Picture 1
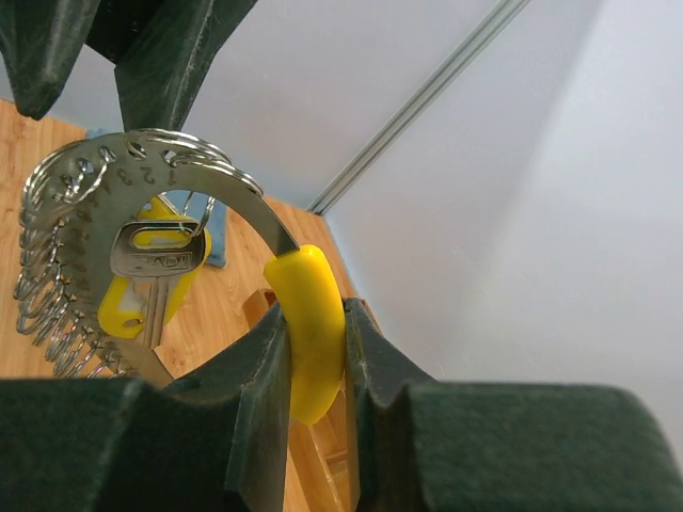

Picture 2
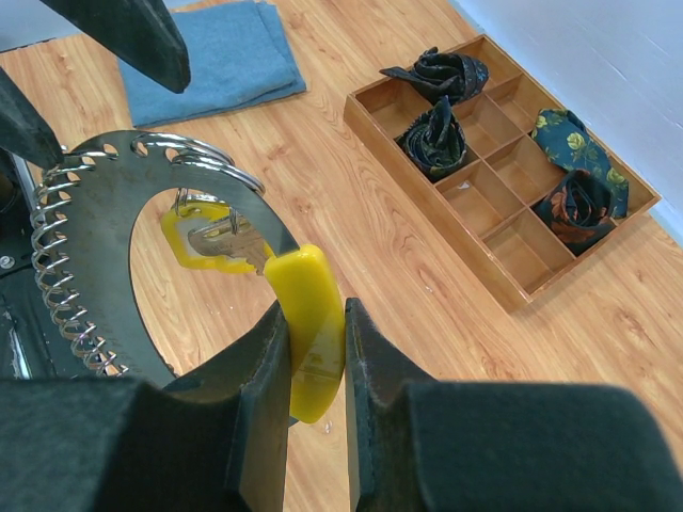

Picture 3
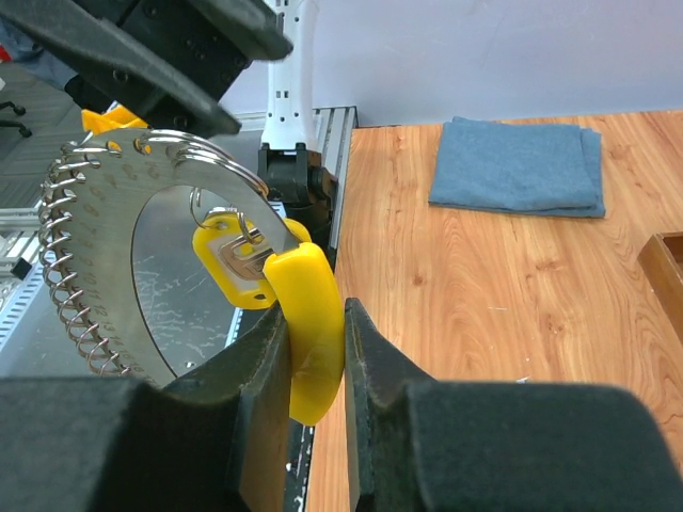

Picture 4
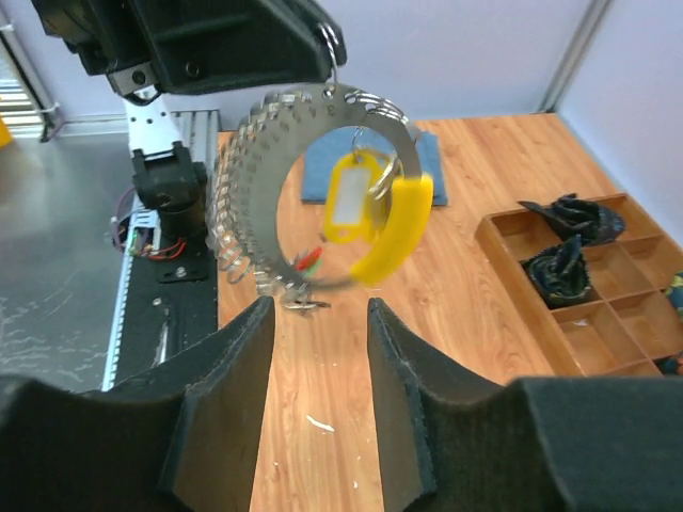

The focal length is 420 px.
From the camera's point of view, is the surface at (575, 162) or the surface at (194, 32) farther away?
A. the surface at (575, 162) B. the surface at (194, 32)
A
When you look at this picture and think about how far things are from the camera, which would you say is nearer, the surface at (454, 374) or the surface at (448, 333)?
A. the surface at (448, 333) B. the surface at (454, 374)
B
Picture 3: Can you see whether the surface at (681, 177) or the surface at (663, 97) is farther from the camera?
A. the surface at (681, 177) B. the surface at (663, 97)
B
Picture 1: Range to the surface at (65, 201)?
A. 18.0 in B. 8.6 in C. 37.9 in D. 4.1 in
D
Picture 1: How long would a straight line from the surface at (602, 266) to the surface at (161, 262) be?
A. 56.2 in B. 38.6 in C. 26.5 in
C
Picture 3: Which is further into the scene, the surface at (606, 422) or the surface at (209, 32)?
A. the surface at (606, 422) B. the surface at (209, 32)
B
